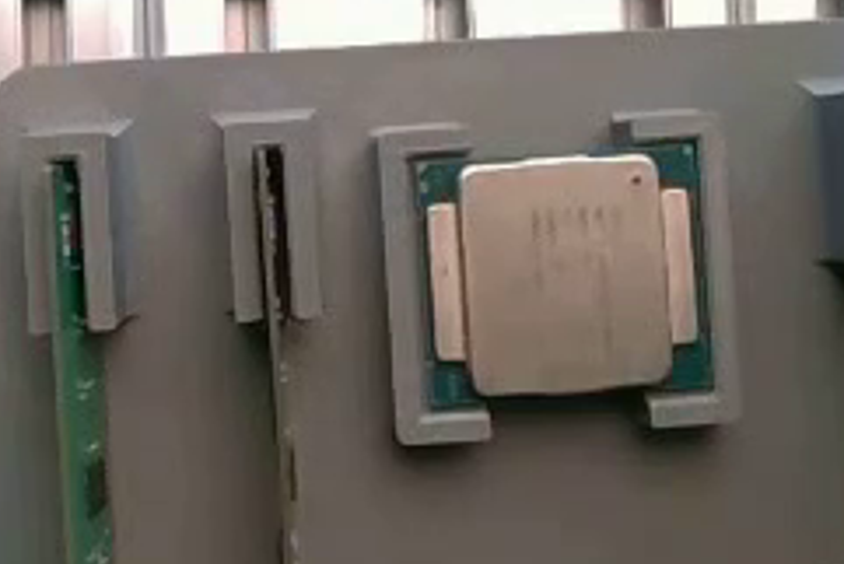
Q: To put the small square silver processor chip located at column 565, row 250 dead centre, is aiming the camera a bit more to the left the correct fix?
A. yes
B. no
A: B.
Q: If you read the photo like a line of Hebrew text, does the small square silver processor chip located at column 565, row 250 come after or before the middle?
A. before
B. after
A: A.
